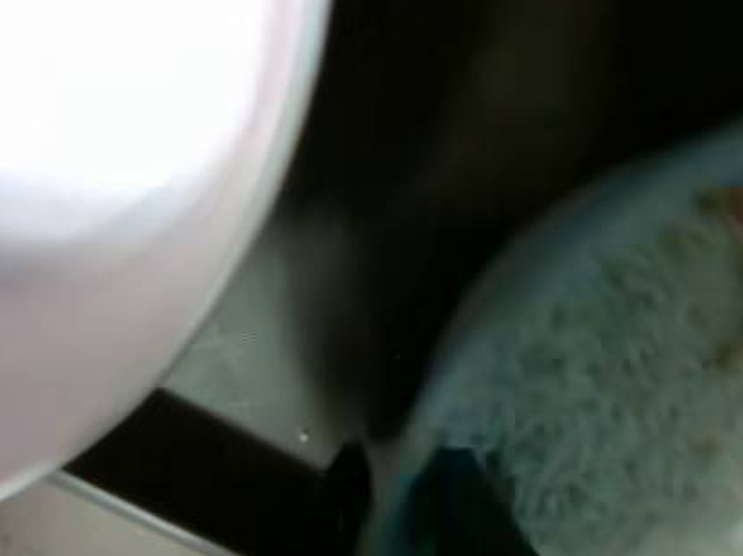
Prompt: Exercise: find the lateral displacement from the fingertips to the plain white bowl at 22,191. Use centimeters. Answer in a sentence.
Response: Lining my fingers up with the plain white bowl at 22,191 takes a sideways move of 5.6 cm left.

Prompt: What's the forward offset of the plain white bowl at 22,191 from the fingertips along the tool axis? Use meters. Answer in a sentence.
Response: Along the tool axis, the plain white bowl at 22,191 sits beyond the tool tip by 0.013 m.

